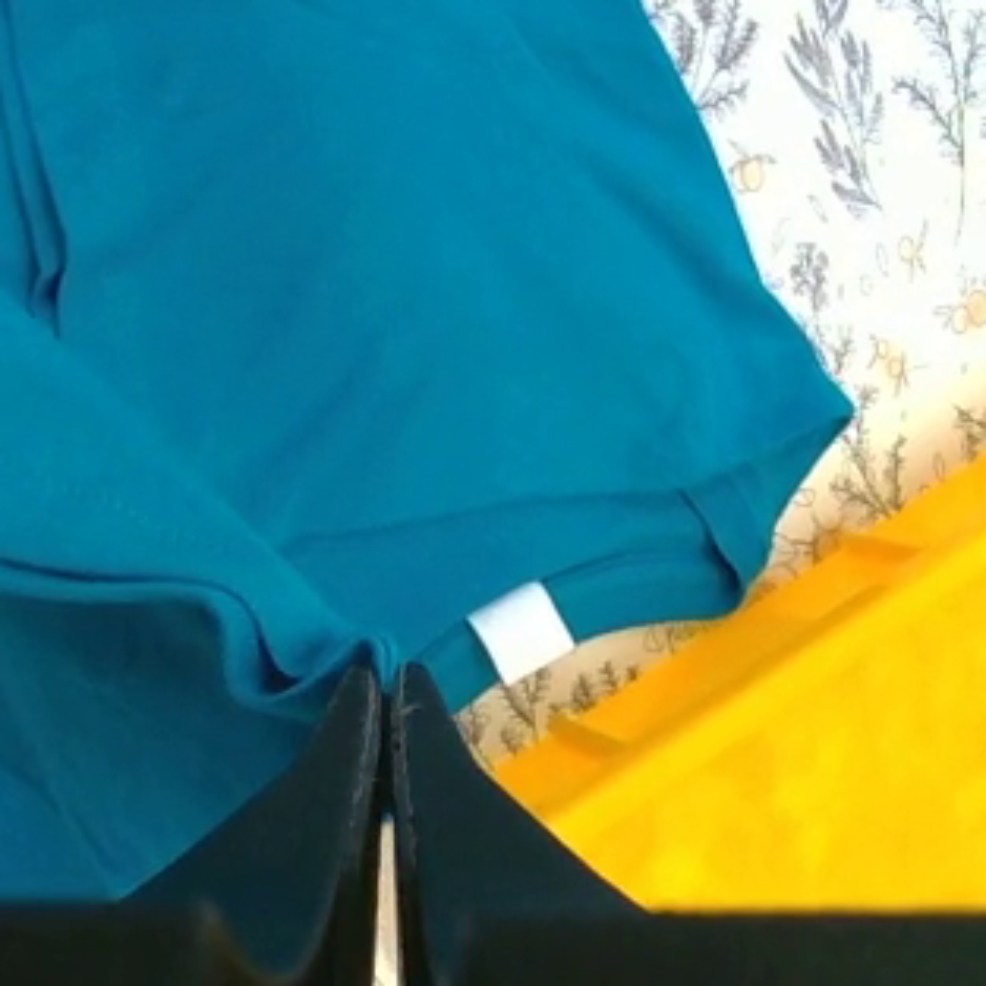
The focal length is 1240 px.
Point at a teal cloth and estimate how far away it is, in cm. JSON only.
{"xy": [149, 203], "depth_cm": 29.1}
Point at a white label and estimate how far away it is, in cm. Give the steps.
Pixel: (518, 628)
Edges: (504, 599), (541, 665)
Size in pixels = sqrt((541 - 504)^2 + (665 - 599)^2) = 76 px
Physical size: about 2.1 cm
Depth = focal length * physical size / size in pixels = 1240 * 2.1 / 76 = 34.3 cm
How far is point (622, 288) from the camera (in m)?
0.35
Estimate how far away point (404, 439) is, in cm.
32.8
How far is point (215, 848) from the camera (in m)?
0.09
